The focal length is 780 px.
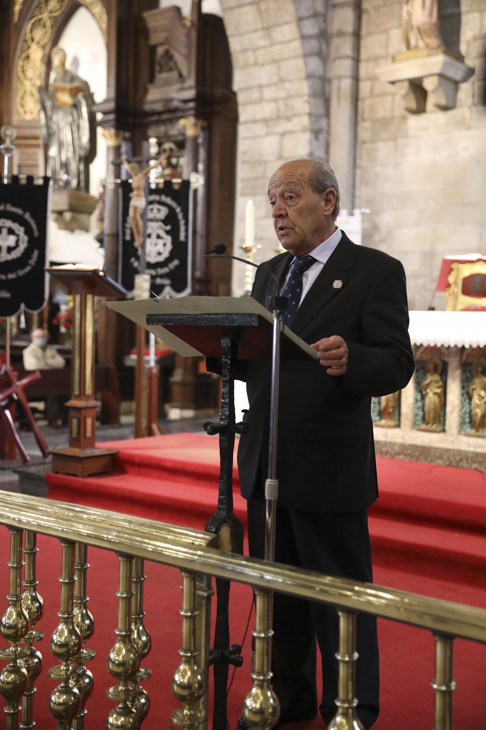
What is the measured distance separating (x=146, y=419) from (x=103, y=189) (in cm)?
464

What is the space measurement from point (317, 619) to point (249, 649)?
2.70 ft

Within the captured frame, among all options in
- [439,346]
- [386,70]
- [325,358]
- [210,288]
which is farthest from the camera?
[210,288]

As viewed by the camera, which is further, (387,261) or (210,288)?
(210,288)

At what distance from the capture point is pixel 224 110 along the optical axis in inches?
360

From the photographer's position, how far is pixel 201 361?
30.2 ft

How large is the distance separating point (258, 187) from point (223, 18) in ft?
5.87

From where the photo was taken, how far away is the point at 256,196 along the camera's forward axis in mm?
6855

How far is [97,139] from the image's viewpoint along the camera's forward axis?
10.7m

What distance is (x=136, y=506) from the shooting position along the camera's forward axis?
4273 millimetres

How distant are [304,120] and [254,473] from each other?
203 inches

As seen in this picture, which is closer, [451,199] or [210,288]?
[451,199]

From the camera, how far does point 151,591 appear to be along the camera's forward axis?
10.2 ft

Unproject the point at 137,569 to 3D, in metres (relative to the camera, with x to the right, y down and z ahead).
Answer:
(-0.19, 0.37, 1.42)

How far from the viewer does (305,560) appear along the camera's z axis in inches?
73.4

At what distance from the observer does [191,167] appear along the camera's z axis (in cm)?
906

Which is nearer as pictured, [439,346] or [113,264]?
[439,346]

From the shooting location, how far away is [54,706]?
1469mm

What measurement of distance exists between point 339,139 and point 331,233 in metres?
5.00

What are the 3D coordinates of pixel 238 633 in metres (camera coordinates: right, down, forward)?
(-0.01, 0.92, 2.68)

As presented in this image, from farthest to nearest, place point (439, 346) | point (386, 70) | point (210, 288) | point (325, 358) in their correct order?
point (210, 288) > point (386, 70) > point (439, 346) > point (325, 358)

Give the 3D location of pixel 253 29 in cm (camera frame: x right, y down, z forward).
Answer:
(9, -285, 662)

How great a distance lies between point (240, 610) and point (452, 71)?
4.49 m
